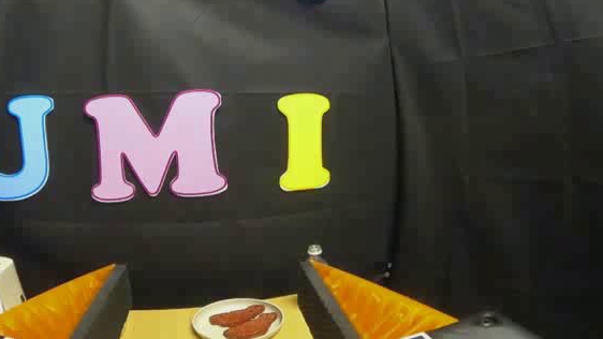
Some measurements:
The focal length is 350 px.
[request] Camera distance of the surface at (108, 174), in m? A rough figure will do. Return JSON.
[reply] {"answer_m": 0.77}
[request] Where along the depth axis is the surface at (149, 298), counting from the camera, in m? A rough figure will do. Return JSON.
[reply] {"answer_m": 0.83}
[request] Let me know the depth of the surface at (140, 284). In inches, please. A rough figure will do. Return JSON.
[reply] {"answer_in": 32}
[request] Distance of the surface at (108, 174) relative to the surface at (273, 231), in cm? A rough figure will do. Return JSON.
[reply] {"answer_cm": 48}
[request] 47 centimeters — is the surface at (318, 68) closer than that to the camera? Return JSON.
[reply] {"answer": false}
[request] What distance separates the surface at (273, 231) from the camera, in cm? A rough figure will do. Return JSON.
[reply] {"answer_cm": 97}
